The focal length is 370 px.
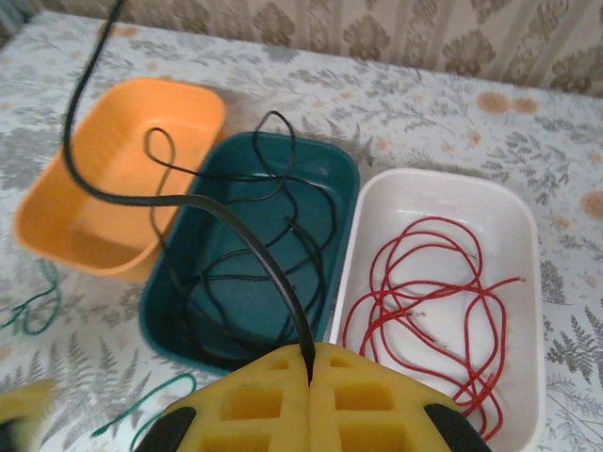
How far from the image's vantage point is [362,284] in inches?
14.71

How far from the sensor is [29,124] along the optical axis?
1.694 ft

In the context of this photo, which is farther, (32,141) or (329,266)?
(32,141)

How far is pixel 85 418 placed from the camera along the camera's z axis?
1.109 ft

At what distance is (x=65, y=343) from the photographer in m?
0.371

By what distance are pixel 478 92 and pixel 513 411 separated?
0.393m

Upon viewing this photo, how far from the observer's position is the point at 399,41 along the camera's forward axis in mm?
511

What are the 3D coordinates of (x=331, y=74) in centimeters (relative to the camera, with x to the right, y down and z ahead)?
(3.9, -21.6, 52.4)

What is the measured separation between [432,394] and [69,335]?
41.5 centimetres

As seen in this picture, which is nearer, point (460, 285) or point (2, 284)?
point (460, 285)

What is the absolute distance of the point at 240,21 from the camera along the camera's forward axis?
0.560 meters

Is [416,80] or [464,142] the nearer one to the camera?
[464,142]

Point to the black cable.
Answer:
(188, 201)

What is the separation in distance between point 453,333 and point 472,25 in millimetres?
382

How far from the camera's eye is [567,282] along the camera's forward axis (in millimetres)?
369

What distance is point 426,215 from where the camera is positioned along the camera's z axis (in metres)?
0.407

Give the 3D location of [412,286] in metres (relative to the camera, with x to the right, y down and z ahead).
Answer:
(0.110, 0.062, 0.373)

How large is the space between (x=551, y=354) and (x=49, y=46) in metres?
0.810

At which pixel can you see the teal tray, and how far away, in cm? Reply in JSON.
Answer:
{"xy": [326, 150], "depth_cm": 38.5}
